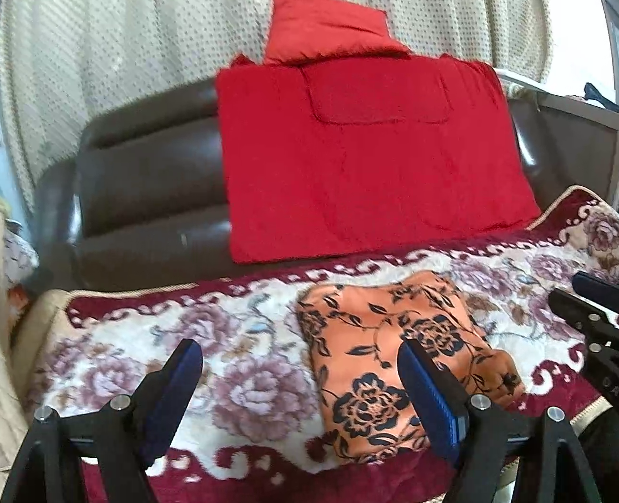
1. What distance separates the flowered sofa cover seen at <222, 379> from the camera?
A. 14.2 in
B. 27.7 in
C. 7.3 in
A.
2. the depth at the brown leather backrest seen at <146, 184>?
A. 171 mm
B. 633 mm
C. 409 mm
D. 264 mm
B.
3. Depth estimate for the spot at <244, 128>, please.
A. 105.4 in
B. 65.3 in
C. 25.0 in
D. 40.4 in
C.
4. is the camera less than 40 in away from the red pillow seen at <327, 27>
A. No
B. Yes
B.
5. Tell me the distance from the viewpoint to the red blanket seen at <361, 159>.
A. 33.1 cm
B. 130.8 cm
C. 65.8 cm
C.
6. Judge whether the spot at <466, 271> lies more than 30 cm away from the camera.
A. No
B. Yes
B.
